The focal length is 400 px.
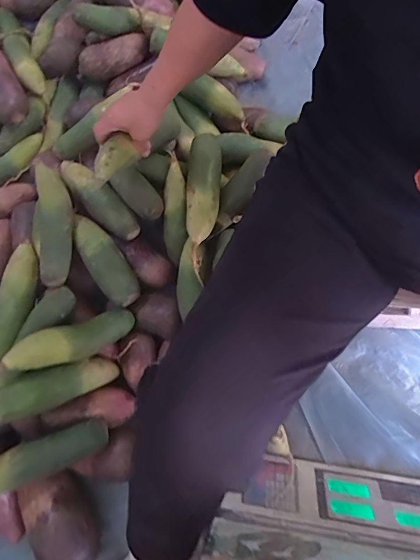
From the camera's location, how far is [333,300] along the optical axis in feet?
1.244

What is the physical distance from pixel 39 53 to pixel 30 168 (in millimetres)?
310

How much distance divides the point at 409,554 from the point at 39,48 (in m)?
1.148

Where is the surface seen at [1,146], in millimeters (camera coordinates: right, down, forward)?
(-440, -283, 825)

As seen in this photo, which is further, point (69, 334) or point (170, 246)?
point (170, 246)

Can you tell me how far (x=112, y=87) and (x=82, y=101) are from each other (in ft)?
0.245

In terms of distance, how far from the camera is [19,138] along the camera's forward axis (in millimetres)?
842

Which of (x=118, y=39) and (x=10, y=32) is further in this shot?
(x=10, y=32)

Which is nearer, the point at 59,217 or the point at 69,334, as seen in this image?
the point at 69,334

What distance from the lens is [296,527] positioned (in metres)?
0.545

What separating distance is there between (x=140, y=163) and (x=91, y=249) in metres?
0.176

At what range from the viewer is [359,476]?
24.75 inches

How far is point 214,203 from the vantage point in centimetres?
66.1

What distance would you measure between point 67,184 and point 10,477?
47.0 cm

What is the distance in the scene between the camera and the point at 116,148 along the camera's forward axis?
0.617 meters

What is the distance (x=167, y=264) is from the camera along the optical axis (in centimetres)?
72.7

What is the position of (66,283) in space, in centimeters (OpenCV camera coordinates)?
(-23.5, 0.3, 66.1)

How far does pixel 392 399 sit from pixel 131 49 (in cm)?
84.6

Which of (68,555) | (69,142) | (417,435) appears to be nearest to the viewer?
(68,555)

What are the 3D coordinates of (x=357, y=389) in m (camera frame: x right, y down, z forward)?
(0.244, 0.179, 0.689)

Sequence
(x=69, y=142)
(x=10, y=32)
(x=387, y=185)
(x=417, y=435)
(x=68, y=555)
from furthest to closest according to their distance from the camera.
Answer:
(x=10, y=32) → (x=69, y=142) → (x=417, y=435) → (x=68, y=555) → (x=387, y=185)

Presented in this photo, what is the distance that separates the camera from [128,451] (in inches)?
23.99

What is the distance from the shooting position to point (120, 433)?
629 millimetres
